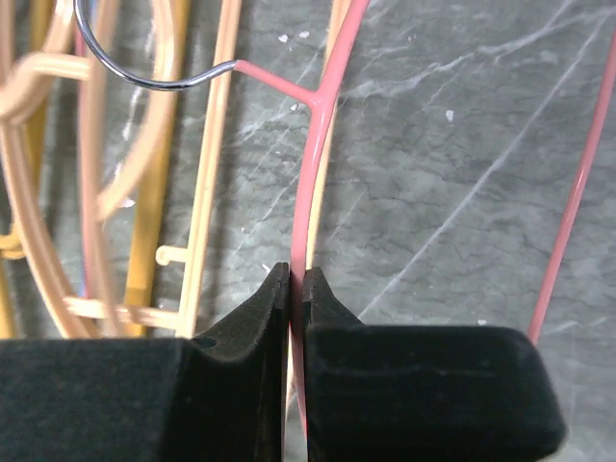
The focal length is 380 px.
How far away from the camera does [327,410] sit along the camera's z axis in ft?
0.125

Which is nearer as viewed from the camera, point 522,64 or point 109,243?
point 522,64

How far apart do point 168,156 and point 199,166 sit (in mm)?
24

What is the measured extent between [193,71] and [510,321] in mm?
211

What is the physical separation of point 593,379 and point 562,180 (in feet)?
0.344

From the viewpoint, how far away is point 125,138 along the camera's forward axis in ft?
0.671

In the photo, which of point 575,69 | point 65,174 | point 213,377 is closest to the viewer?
point 213,377

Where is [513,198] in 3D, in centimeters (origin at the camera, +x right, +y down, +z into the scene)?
(10.1, -1.5, 19.1)

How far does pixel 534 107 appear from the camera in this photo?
0.612ft

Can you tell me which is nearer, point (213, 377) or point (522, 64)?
point (213, 377)

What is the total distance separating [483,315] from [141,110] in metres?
0.212

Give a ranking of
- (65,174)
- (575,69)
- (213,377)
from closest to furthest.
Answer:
1. (213,377)
2. (575,69)
3. (65,174)

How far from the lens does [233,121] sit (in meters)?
0.199

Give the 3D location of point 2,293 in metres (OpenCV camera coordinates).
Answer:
(-0.167, 0.035, 0.200)

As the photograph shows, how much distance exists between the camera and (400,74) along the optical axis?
0.625 ft

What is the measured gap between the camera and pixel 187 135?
0.661ft

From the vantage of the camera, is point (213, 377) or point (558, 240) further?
point (558, 240)

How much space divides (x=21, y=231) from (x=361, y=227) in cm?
16.7

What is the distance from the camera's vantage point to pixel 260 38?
19.5 cm

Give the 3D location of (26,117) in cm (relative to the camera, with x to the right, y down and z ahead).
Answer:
(-13.8, -5.3, 17.8)

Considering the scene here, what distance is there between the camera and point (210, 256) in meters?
0.206

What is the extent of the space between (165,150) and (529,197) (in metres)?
0.189

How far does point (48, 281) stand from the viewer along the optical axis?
0.183 meters
